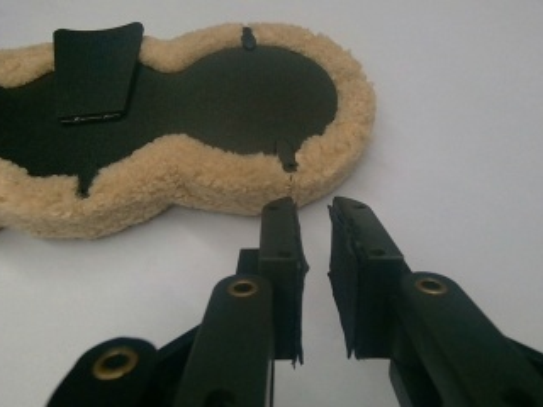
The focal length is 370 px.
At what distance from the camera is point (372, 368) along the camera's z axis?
0.496 ft

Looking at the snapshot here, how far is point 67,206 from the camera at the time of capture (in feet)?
0.519

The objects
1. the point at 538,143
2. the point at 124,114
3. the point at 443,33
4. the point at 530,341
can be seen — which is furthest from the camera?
the point at 443,33

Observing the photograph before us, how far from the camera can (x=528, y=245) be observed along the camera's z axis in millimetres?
183

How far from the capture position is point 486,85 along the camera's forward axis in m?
0.250

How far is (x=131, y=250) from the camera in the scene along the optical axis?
0.178 m

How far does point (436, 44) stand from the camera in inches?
10.80

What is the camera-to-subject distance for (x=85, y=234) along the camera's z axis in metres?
0.170

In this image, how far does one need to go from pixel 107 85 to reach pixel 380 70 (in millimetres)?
177

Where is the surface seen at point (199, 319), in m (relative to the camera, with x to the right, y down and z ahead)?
(-0.031, 0.050, 0.160)

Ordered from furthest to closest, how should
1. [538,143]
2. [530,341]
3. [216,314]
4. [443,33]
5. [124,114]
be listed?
[443,33], [538,143], [124,114], [530,341], [216,314]

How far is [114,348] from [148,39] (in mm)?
204

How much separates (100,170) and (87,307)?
0.061 m

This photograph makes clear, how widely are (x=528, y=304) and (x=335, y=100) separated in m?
0.135

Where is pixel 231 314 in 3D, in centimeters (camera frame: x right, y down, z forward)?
(-0.7, 1.9, 6.4)

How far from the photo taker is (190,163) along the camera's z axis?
166 millimetres

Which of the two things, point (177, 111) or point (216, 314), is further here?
point (177, 111)

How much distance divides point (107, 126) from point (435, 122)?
0.625 feet

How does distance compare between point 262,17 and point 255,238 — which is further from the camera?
point 262,17

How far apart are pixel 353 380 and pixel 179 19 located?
0.274m

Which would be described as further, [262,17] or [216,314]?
[262,17]

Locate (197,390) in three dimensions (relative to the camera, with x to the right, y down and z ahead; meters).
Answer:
(-0.010, 0.025, 0.049)

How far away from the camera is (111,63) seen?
0.204 m
